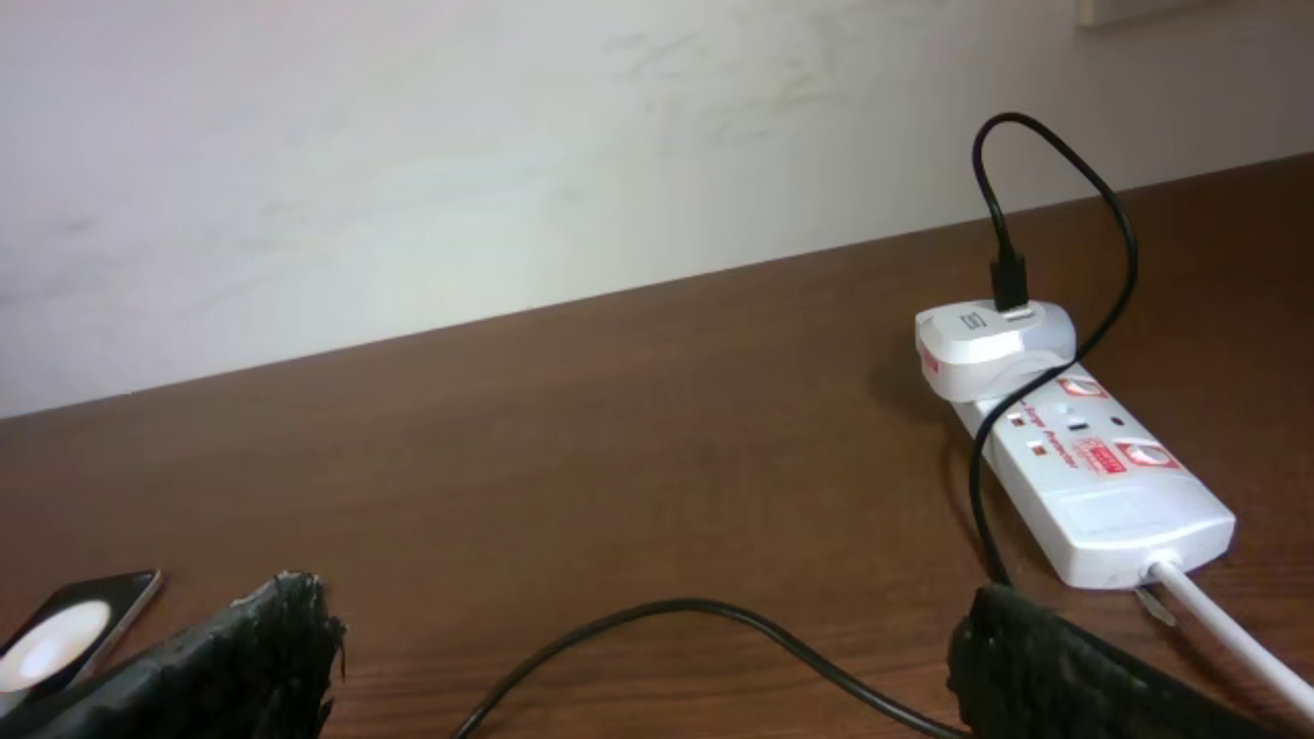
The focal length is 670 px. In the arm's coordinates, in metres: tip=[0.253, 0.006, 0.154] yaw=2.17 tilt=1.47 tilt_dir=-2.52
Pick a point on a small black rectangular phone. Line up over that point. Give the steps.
Small black rectangular phone: pixel (56, 649)
Going straight down, the gripper lands: below the image
Error right in the image: about -0.379 m
Error up in the image: about 0.172 m
Image right, in the arm's axes = (cos(yaw), sin(yaw)) = (cos(2.17), sin(2.17)) = (-0.564, 0.826)
Image up, in the arm's axes = (-sin(yaw), cos(yaw)) = (-0.826, -0.564)
Move = error right * image right + error up * image up = -0.379 * (-0.564, 0.826) + 0.172 * (-0.826, -0.564) = (0.072, -0.410) m
New position = tip + move = (0.253, 0.006) + (0.072, -0.410) = (0.325, -0.404) m
Distance to move = sqrt(0.072^2 + (-0.410)^2) = 0.416 m
Lined up to begin with (within 0.02 m)? 0.416 >= 0.02, so no
